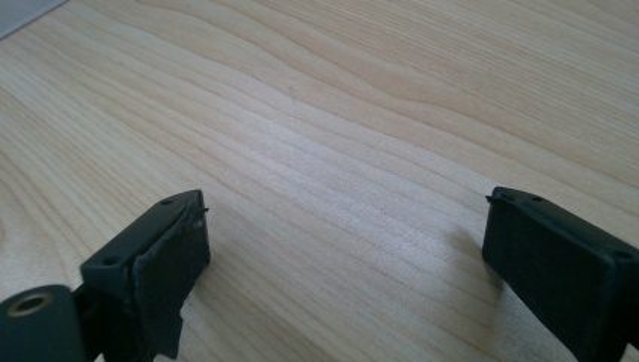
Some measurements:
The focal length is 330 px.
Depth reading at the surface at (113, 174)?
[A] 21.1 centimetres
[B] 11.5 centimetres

[B]

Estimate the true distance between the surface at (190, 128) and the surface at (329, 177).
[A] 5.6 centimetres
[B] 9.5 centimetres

[A]

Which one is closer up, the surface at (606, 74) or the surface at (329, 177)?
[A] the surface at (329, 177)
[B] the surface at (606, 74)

[A]

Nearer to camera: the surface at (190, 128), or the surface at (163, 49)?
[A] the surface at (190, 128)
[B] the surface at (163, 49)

[A]

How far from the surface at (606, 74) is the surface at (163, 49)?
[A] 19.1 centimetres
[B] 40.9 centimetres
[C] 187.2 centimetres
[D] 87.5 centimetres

[A]

